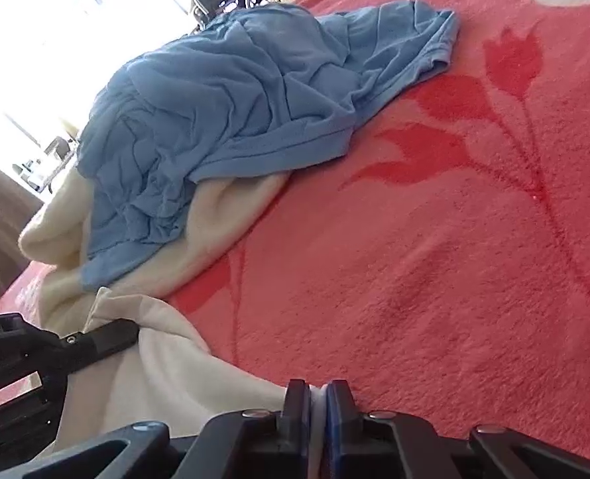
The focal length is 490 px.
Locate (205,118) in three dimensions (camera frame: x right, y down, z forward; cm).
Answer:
(-4.9, -6.7, 26.2)

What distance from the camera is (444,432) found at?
119 mm

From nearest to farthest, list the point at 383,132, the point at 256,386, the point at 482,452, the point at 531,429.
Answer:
the point at 482,452 < the point at 531,429 < the point at 256,386 < the point at 383,132

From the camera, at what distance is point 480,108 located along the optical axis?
0.681 feet

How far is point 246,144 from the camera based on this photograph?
25.8 centimetres

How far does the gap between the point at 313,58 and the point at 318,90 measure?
1.30 inches

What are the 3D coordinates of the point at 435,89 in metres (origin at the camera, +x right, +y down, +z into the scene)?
(0.073, -0.080, 0.244)

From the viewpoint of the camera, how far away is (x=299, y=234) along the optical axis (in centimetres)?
23.6

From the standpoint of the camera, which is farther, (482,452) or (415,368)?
(415,368)

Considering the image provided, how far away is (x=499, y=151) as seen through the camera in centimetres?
18.1

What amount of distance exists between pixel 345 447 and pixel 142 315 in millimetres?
204

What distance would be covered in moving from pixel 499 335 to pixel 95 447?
10.6cm

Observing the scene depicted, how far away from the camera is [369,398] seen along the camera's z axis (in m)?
0.144

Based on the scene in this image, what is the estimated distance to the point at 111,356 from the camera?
262 mm

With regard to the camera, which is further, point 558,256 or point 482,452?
point 558,256

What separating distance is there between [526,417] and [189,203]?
213mm

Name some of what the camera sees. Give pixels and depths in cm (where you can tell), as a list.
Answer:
- cream sweater (187,362)
- blue shirt (240,110): 25.8 cm
- cream knit (227,223): 26.4 cm
- blanket (572,230): 13.3 cm

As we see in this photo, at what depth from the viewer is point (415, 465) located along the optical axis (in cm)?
7.2
